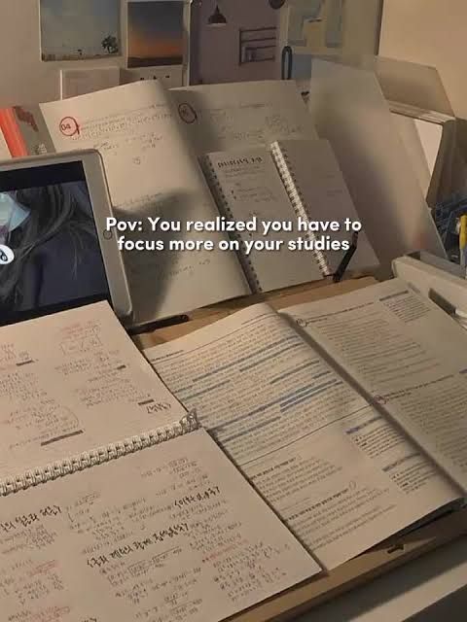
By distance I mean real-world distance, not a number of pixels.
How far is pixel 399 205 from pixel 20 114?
574mm

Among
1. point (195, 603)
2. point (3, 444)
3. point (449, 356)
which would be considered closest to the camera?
point (195, 603)

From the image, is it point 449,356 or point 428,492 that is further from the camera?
point 449,356

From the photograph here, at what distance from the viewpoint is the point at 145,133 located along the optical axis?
3.72ft

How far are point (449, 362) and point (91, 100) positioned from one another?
0.58 metres

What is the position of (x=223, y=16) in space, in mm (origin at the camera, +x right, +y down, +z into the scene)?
(-17, -478, 1376)

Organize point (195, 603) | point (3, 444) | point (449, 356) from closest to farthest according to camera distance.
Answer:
point (195, 603), point (3, 444), point (449, 356)

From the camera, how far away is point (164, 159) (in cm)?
112

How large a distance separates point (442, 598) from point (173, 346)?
15.5 inches

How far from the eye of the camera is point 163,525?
0.72 m

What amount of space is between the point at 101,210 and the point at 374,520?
0.48 m

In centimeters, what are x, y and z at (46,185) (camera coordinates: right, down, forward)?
(-21, -14, 97)

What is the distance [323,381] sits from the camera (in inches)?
35.5

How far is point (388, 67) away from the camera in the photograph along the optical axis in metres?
1.52

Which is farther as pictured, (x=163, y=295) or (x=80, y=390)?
(x=163, y=295)

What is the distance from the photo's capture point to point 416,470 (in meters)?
0.81

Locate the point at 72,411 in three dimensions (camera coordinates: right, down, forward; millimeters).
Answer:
(-157, 98, 828)

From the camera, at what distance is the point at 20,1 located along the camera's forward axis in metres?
1.16

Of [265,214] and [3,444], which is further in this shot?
[265,214]

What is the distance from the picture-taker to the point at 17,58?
1.19 meters

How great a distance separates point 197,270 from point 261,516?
0.43 meters

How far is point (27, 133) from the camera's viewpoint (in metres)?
1.10

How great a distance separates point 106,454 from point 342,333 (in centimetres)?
35
